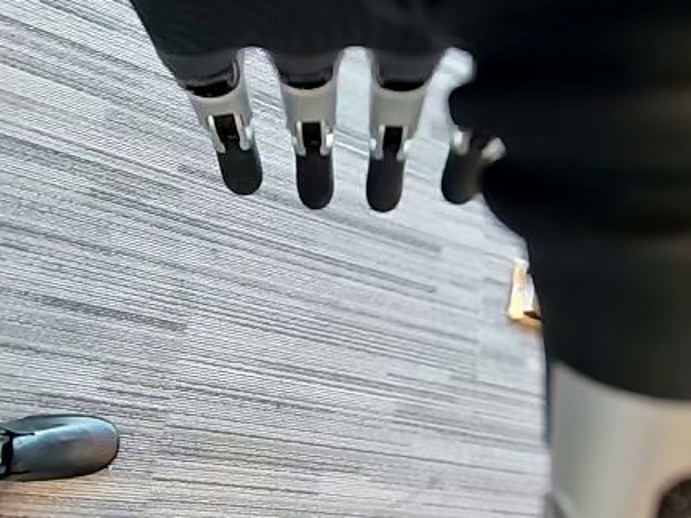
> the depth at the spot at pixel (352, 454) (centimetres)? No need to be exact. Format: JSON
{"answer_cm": 66}
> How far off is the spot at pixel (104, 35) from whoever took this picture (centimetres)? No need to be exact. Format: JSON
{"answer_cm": 66}
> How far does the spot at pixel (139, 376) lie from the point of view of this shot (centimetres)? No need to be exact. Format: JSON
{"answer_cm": 60}
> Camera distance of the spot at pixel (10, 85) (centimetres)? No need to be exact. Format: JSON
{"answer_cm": 61}
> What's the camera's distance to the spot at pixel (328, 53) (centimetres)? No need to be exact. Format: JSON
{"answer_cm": 10}
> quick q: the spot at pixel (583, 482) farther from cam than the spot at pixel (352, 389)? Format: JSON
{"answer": false}
